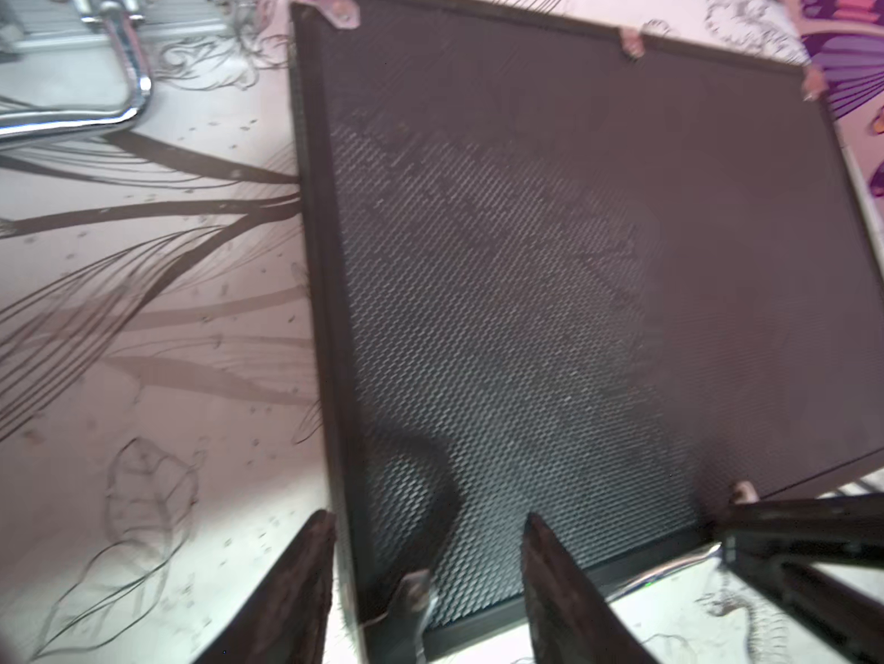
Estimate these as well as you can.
Sideways move to line up with the glossy chrome handle, please.
15.5 centimeters to the left
Along the approach vector, what's the offset from the TCP to the glossy chrome handle?
9.1 centimeters
What vertical jog, in the gripper's frame, puts the fingertips in line with the glossy chrome handle?
8.4 centimeters up
